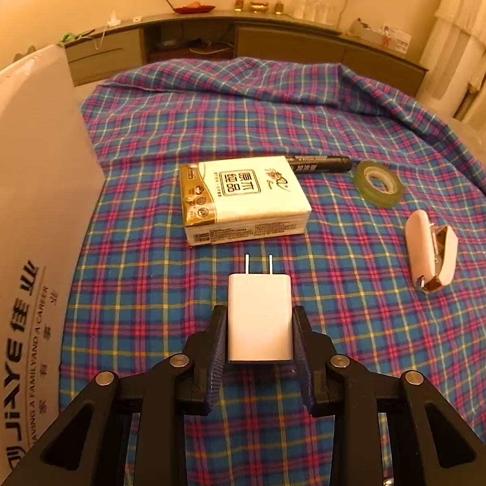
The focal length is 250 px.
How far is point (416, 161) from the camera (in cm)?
22.9
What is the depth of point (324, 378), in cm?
7.1
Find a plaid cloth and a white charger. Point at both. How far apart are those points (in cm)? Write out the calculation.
Plaid cloth: at (261, 420), depth ~ 10.4 cm
White charger: at (259, 298), depth ~ 11.6 cm
Gap in the image plane ~ 6.2 cm
Depth gap = 11.6 - 10.4 = 1.2 cm
Straight-line distance = sqrt(gap in the image plane**2 + depth gap**2) = sqrt(6.2**2 + 1.2**2) = 6.3 cm
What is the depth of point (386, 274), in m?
0.154
